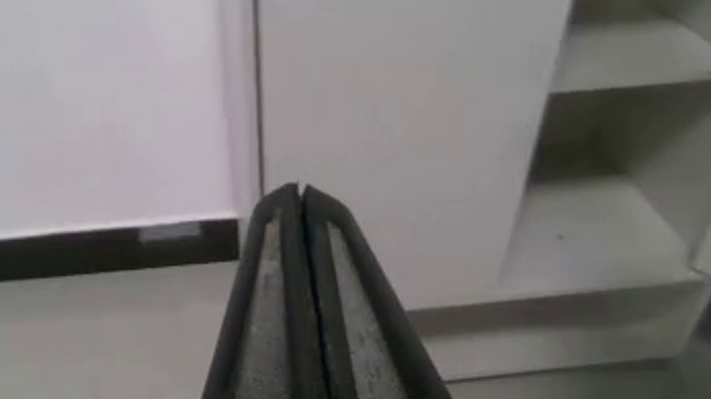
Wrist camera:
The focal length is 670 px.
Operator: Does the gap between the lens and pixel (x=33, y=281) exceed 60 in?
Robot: no
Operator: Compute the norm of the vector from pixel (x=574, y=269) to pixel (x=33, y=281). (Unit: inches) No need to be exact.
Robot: Close to 21 in.
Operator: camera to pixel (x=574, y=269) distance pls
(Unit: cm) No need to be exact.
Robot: About 62 cm.
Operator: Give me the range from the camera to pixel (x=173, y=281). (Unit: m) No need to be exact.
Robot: 0.69 m or so.
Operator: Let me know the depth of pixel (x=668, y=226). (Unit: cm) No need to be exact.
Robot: Depth: 66 cm.
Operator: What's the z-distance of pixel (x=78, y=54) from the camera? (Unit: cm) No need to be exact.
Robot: I'd say 57 cm.
